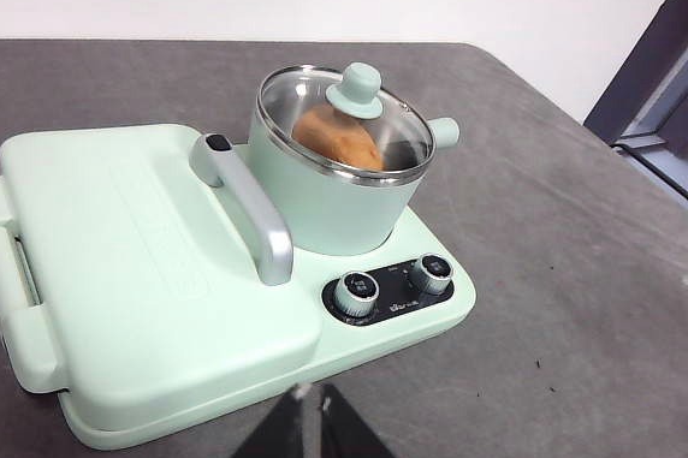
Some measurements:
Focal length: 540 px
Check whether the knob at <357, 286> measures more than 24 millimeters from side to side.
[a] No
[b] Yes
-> b
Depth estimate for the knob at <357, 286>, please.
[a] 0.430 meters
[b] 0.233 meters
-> a
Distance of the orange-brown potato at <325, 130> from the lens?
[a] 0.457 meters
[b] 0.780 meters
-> a
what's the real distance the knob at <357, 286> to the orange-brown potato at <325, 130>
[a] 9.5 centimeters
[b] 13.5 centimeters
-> b
